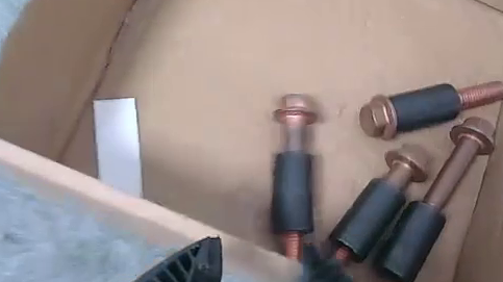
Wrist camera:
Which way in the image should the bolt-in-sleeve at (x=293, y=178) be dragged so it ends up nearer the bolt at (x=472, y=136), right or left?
Right
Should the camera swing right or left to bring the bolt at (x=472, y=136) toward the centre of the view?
Right
